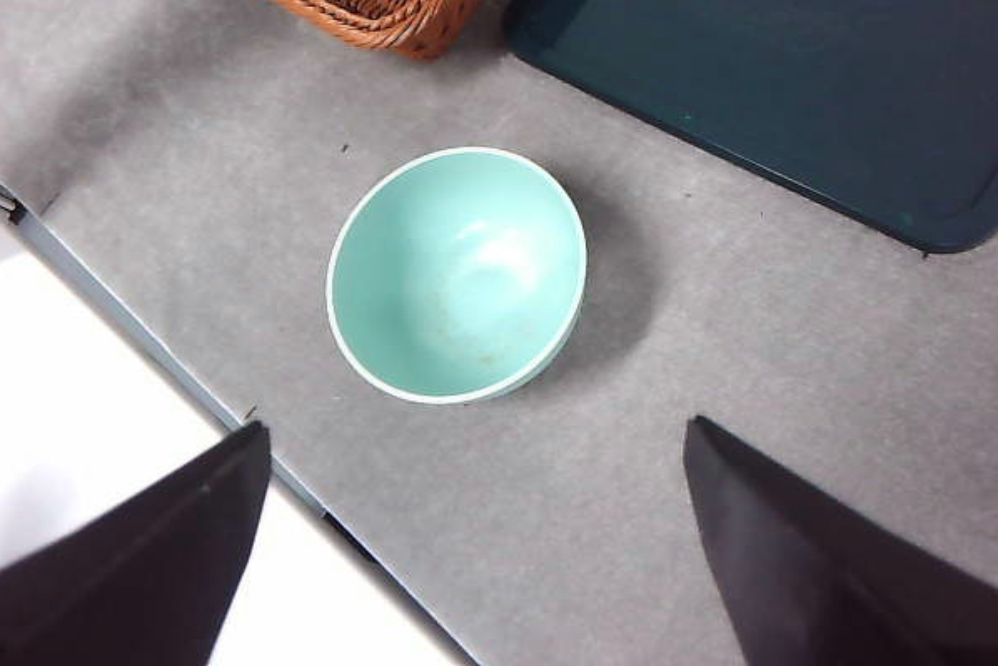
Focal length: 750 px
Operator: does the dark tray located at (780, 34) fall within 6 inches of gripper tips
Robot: No.
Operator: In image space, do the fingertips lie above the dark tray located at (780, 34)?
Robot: No.
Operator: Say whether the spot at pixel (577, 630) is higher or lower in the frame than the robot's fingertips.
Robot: Lower.
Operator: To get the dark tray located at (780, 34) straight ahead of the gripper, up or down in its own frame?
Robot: Up.
